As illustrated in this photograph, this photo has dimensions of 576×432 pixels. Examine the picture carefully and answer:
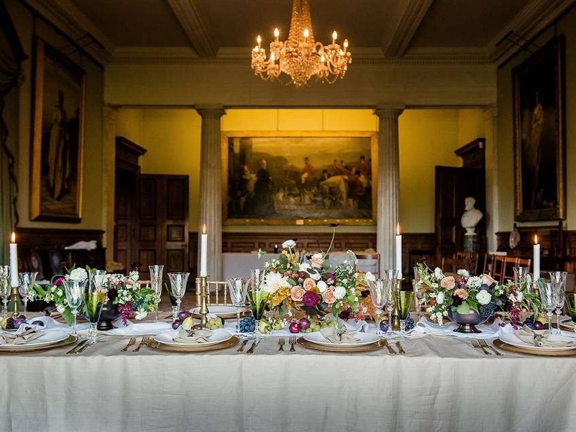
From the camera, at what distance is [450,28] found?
7.85m

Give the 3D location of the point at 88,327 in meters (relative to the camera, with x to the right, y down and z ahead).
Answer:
(-0.96, 0.54, 2.68)

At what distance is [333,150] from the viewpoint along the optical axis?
11.6m

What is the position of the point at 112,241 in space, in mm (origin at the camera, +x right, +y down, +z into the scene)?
(-2925, 422, 9273)

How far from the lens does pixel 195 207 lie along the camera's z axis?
39.2 feet

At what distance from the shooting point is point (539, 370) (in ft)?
6.44

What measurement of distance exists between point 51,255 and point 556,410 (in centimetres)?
595

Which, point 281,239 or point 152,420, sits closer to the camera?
point 152,420

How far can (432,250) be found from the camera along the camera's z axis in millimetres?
11524

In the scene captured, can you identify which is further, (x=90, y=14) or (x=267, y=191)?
(x=267, y=191)

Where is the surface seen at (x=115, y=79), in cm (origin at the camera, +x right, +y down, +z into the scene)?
(-279, -220, 901)

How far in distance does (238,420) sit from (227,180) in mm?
9771

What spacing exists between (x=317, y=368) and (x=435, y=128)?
415 inches

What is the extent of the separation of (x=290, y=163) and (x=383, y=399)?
980 centimetres

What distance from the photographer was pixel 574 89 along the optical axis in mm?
6454

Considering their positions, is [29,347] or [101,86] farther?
[101,86]

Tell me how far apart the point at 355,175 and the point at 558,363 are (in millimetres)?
9703

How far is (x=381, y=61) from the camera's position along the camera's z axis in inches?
349

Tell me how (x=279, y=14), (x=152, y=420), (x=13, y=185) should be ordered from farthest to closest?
(x=279, y=14) > (x=13, y=185) > (x=152, y=420)

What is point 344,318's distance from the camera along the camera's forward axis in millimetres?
2511

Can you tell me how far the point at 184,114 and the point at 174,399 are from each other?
10462mm

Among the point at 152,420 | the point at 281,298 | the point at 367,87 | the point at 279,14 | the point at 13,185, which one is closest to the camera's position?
the point at 152,420

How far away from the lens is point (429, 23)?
764 centimetres
